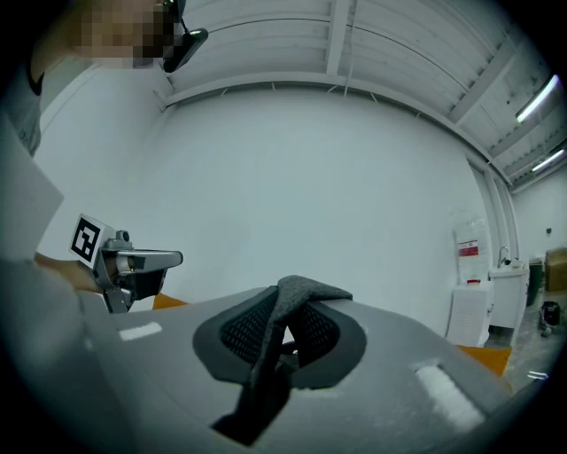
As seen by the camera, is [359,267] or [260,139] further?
[260,139]

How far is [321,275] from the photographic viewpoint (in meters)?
0.614

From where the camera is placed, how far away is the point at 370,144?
0.795 metres

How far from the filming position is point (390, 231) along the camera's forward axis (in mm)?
641

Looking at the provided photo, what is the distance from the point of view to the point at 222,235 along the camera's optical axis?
691 millimetres

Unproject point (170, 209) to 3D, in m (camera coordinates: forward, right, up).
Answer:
(0.748, -0.772, 0.103)

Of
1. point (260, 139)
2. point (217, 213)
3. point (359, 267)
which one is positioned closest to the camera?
point (359, 267)

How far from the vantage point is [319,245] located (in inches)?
25.67

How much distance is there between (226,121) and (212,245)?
1.038 meters

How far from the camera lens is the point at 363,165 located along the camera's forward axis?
75.3 cm

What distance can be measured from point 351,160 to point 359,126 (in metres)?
0.408

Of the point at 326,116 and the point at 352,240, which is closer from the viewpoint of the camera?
the point at 352,240

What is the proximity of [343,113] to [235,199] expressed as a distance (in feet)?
3.705

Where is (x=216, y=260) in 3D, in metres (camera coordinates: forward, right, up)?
(0.658, -0.360, -0.188)

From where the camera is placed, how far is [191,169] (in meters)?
0.819

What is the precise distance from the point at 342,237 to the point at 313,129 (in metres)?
0.795

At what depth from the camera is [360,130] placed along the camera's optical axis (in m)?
0.831

